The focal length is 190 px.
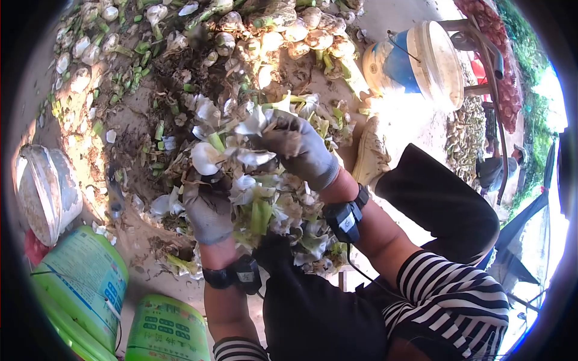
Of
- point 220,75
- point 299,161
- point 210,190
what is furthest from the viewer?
point 220,75

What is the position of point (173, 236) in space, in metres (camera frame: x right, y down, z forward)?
(-0.301, 0.159, 0.384)

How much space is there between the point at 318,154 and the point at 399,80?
365 mm

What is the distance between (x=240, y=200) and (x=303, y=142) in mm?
182

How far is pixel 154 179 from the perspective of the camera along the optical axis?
338mm

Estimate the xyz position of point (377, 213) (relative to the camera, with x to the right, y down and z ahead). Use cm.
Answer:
(13.7, 6.3, 26.9)

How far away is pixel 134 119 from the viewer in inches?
11.67

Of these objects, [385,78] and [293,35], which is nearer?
[293,35]

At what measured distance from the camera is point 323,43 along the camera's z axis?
32.6cm

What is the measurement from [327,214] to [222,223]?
0.16m

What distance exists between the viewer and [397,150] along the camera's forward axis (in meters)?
0.61

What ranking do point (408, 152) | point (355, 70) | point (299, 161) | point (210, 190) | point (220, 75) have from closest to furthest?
point (299, 161)
point (210, 190)
point (220, 75)
point (408, 152)
point (355, 70)

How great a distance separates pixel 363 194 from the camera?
268 mm

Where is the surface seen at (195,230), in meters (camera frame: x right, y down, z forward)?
(-0.147, 0.087, 0.248)

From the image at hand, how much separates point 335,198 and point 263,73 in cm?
31.1

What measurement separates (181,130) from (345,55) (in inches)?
16.40

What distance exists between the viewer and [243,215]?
1.119ft

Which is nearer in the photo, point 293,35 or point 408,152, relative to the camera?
point 293,35

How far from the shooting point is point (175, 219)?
1.150ft

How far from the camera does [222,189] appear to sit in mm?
291

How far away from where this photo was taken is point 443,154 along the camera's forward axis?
2.603 feet

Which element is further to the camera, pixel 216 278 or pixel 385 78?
pixel 385 78

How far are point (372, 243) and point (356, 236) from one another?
49mm
